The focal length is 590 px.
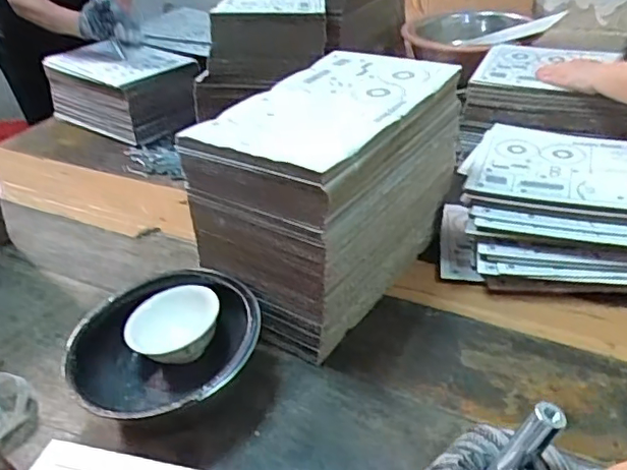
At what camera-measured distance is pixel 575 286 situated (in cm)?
87.3

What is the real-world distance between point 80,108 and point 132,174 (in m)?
0.382

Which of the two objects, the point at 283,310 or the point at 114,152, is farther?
the point at 114,152

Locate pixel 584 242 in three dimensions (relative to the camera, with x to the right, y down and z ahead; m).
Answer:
(0.398, 0.011, 0.866)

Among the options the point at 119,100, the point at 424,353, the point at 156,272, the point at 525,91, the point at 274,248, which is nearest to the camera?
the point at 274,248

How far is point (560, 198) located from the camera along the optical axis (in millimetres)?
901

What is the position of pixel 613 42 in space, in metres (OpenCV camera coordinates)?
(1.005, -0.647, 1.981)

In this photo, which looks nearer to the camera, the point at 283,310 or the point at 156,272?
the point at 283,310

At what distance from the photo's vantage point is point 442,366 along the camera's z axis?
2.595ft

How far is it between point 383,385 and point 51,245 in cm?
70.7

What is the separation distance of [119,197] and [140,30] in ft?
2.094

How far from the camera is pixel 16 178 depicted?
138.4cm

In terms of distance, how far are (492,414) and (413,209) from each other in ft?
1.020

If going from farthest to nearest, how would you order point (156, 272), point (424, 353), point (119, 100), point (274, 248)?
point (119, 100)
point (156, 272)
point (424, 353)
point (274, 248)

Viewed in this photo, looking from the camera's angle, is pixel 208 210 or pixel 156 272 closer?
pixel 208 210

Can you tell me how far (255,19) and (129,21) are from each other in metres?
0.615

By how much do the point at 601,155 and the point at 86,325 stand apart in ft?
2.815

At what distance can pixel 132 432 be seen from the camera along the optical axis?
73.6 cm

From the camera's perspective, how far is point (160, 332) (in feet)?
2.585

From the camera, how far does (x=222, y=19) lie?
3.891 ft

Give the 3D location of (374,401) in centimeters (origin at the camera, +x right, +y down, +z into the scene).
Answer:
(7.7, 21.3, 75.5)

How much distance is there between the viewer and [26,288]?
3.341 feet

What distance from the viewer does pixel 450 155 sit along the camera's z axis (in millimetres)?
931
